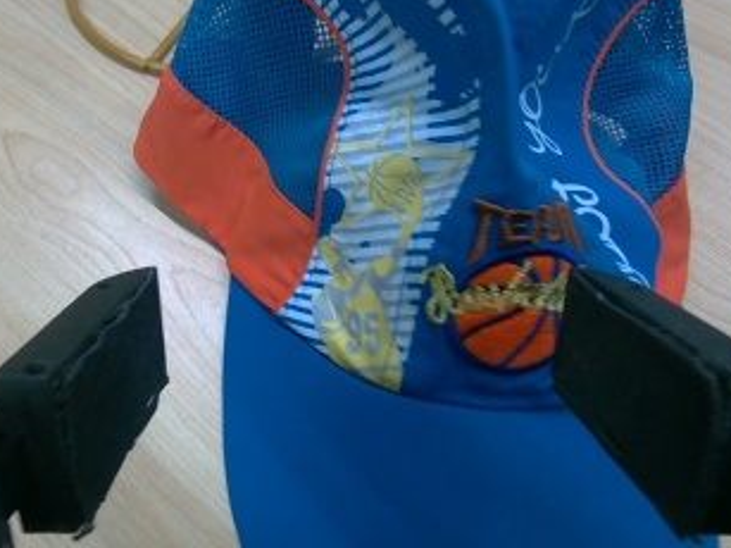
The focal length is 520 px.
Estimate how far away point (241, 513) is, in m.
0.146
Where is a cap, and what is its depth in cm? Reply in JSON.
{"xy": [413, 137], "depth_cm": 12.7}
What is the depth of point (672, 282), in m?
0.180
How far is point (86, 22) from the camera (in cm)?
24.2
